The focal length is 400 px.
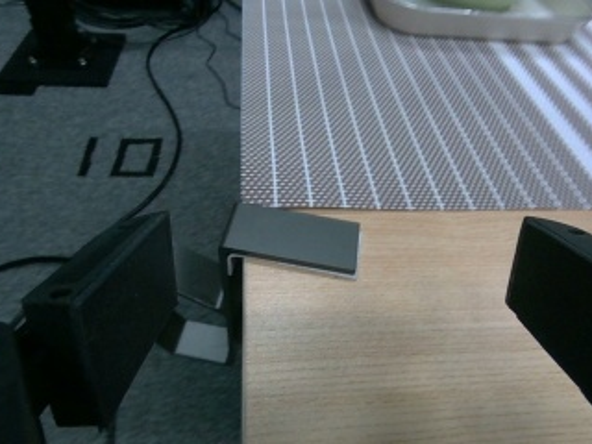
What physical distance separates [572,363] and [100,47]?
1534mm

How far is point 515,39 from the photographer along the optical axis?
25.0 cm

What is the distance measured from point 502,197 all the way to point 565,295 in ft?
0.297

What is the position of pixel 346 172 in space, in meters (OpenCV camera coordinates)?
(0.021, -0.020, 0.162)

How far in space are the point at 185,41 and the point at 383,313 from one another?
1.493 metres

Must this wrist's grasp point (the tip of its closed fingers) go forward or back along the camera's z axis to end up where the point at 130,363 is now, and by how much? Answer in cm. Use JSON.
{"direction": "back", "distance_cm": 3.6}

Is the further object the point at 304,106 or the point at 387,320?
the point at 304,106

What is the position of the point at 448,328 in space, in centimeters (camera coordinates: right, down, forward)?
(4.7, 3.3, 12.1)

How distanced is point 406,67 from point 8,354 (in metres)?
0.219

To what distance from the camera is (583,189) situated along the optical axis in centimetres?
16.8

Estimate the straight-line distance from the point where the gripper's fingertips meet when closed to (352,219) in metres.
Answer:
0.036

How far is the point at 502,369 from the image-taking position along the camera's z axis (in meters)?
0.114

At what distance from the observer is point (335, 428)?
0.101 meters

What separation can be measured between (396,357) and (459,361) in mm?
19

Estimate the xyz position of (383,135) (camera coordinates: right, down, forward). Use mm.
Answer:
(40, -39, 179)

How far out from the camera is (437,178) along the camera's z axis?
0.539 ft

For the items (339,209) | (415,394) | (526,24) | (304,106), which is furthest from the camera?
(526,24)

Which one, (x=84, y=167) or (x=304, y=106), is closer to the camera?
(x=304, y=106)

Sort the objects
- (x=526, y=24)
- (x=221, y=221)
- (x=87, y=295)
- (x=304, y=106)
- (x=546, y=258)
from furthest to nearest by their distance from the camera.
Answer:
(x=221, y=221) > (x=526, y=24) > (x=304, y=106) > (x=546, y=258) > (x=87, y=295)

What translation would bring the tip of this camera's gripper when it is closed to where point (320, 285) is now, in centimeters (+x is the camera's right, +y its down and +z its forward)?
(-0.5, 1.4, 1.5)

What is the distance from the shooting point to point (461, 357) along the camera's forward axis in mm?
116

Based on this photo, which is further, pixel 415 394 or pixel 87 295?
pixel 415 394

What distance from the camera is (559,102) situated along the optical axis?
0.694ft

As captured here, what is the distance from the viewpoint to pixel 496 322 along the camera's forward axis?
0.124 m

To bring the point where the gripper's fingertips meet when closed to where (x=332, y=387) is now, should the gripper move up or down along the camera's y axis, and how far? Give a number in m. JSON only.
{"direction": "down", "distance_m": 0.038}

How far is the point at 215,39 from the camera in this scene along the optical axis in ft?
4.682

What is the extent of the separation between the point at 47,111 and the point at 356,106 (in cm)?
117.4
